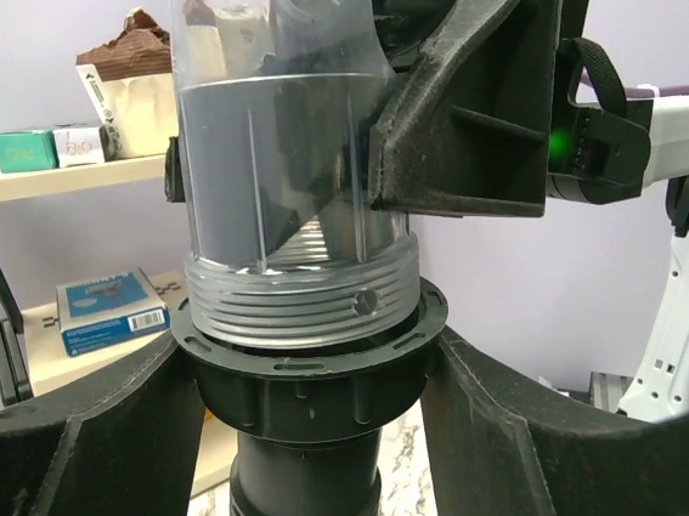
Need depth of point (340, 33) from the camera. 3 inches
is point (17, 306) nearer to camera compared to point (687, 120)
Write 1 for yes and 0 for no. 0
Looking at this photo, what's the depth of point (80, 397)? 3 inches
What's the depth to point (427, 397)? 5 inches
